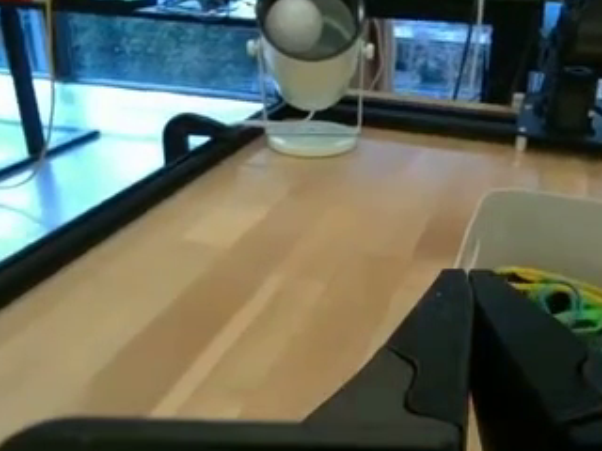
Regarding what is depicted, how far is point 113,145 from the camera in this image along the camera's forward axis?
11.949 feet

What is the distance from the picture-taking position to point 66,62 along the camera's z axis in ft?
14.219

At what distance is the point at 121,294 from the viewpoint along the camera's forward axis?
0.442m

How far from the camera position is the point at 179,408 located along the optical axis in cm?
33.9

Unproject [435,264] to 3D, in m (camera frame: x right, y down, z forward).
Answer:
(0.105, 0.030, 0.466)

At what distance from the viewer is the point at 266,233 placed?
1.701ft

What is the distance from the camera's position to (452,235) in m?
0.508

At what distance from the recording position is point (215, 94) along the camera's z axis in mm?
4075

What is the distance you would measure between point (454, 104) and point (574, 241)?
1.547 ft

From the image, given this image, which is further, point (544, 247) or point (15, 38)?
point (15, 38)

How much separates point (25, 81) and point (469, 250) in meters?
3.127

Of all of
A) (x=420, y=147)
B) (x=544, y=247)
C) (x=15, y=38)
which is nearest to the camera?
(x=544, y=247)

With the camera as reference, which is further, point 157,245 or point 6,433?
point 157,245

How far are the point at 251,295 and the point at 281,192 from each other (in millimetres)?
181

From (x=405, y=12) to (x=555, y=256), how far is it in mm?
825

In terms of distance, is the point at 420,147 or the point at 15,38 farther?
the point at 15,38

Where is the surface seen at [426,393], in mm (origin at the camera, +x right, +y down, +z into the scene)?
(13, 17, 63)

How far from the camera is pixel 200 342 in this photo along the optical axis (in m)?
0.390

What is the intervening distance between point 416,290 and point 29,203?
2848mm

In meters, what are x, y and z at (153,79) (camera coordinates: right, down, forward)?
(-0.958, -0.969, 4.168)

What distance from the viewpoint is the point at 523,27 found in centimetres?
102.8

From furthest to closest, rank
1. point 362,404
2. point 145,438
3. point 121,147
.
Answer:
1. point 121,147
2. point 362,404
3. point 145,438

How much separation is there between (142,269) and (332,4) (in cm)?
40.9
